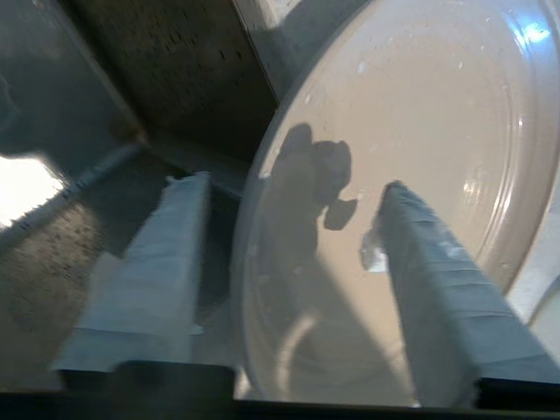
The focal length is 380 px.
Estimate depth: the surface at (24, 67). Reply in plain English.
Depth: 10.1 inches.
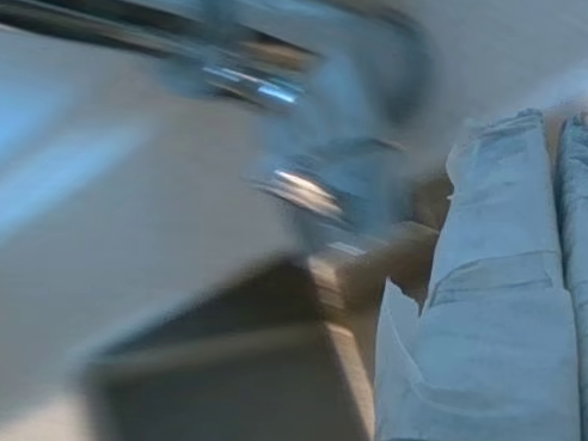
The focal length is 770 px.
Estimate depth: the surface at (80, 426). Reply in plain English.
Depth: 19.0 inches.
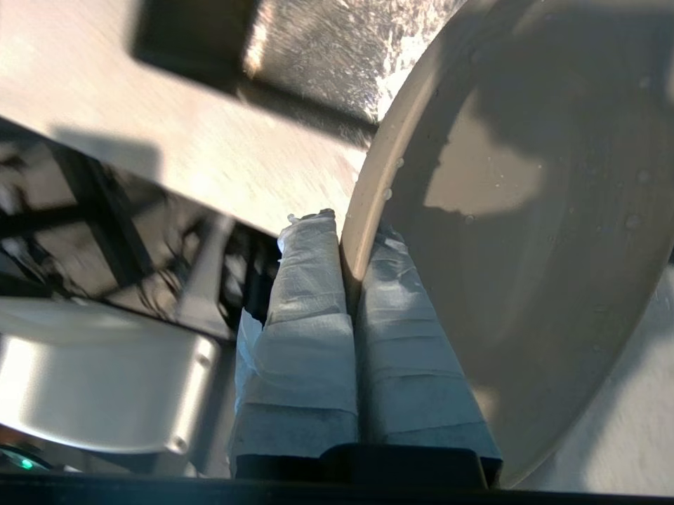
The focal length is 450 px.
Estimate depth: the surface at (631, 360). Reply in plain English.
Depth: 14.8 inches.
